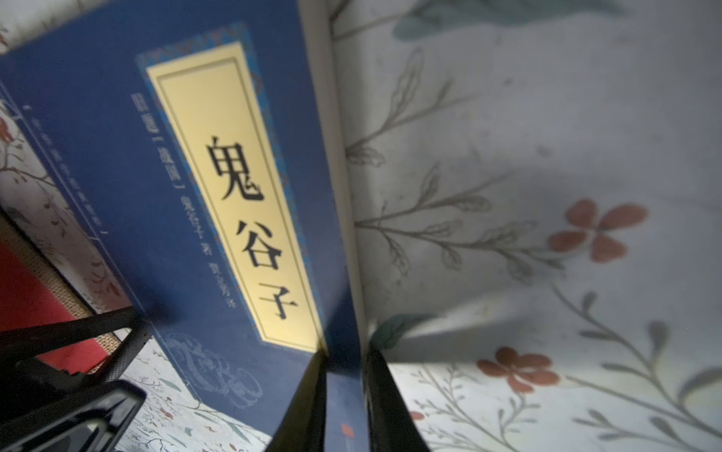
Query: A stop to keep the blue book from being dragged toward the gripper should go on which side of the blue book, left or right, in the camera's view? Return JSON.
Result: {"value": "right"}
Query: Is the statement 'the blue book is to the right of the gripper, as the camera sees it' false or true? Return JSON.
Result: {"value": "false"}
